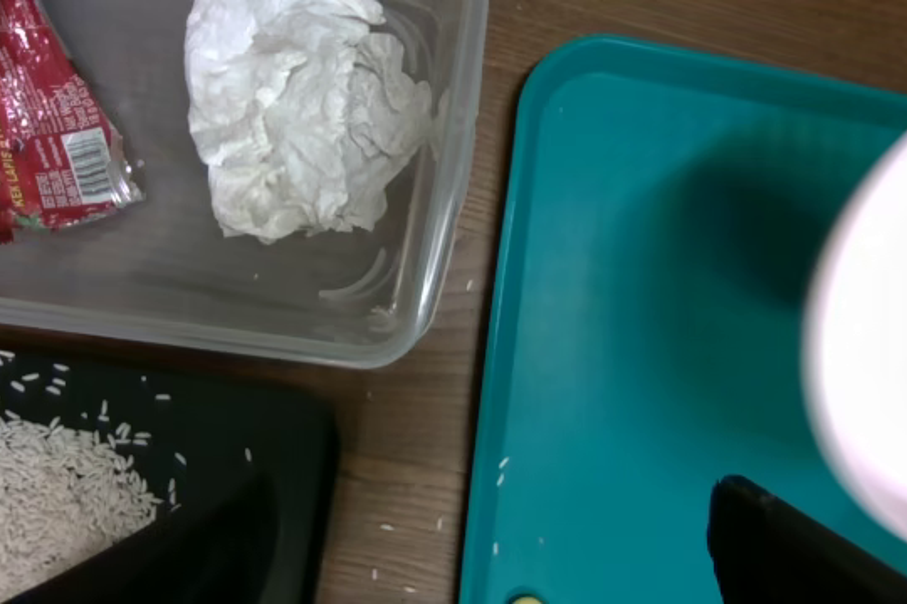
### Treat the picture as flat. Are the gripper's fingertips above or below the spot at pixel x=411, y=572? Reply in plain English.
In the picture, the gripper's fingertips are above the spot at pixel x=411, y=572.

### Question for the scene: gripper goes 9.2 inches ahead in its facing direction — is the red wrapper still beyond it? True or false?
false

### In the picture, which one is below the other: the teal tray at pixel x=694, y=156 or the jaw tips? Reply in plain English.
In the picture, the jaw tips are below the teal tray at pixel x=694, y=156.

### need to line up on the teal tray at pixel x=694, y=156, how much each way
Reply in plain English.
Correction is 4.3 inches right and 0.5 inches up.

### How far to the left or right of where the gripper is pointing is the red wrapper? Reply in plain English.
I'd say 7.9 inches left.

